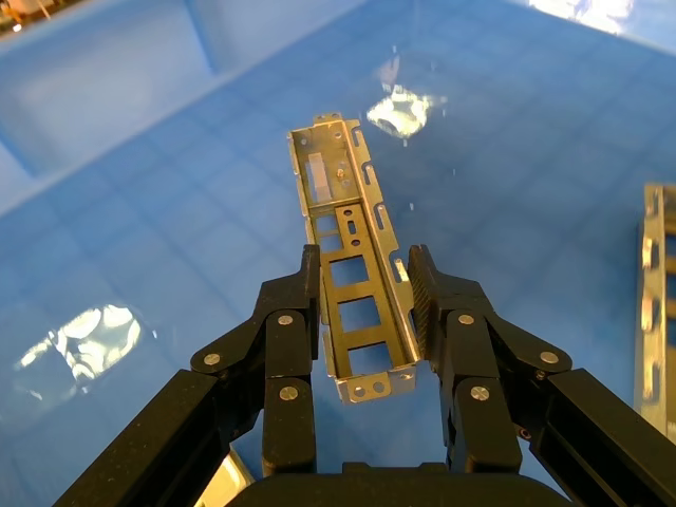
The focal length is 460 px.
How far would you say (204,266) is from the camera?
8.51 inches

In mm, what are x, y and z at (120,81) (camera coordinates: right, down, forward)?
(-122, -96, 258)

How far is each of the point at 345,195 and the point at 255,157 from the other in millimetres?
86

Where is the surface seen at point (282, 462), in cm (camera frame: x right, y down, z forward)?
(-0.9, 3.5, 7.7)

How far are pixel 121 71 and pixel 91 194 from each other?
2.79 inches

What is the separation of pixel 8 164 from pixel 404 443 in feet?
0.79

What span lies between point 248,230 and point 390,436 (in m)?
0.12

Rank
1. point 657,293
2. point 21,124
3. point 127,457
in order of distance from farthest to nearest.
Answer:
point 21,124
point 657,293
point 127,457

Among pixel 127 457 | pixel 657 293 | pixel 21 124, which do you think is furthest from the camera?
pixel 21 124

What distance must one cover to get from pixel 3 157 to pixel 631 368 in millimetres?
304

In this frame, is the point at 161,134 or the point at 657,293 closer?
the point at 657,293

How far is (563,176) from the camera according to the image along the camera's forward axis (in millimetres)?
224

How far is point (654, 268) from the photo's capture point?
16.5 centimetres

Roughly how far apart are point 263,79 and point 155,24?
7.0 centimetres

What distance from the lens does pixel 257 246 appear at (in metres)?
0.22

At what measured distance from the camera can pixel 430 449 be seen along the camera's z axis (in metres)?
0.16

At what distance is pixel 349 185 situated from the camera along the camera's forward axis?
0.640ft

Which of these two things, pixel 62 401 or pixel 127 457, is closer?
pixel 127 457

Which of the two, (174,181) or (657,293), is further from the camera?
(174,181)

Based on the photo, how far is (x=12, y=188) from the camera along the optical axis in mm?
248

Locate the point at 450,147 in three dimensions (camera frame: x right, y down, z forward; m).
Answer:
(0.060, -0.056, 0.245)

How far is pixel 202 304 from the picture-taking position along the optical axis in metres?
0.20

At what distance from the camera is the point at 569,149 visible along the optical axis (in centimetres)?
23.4
